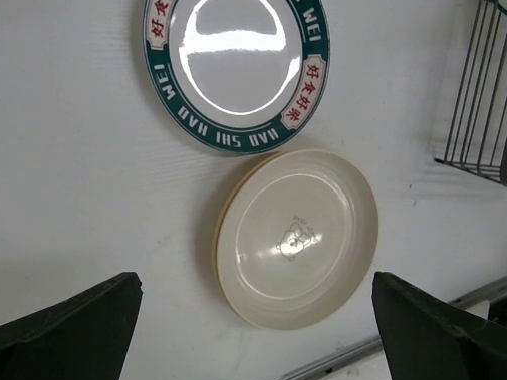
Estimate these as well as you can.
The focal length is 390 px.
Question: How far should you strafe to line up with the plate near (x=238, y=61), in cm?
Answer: 2.0 centimetres left

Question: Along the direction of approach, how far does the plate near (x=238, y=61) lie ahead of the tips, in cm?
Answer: 26.0 centimetres

